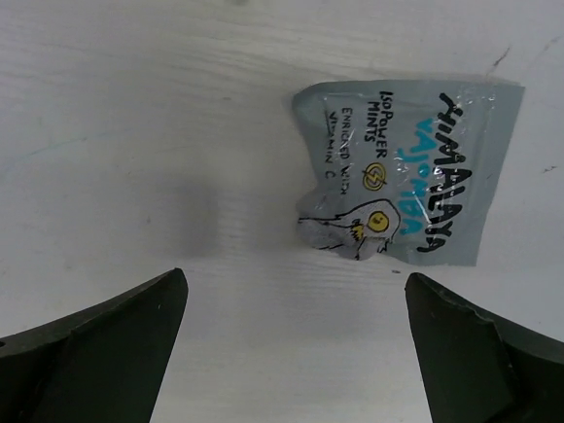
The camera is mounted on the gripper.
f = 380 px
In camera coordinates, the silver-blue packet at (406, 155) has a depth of 6.7 inches.
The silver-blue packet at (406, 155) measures 3.6 inches across.
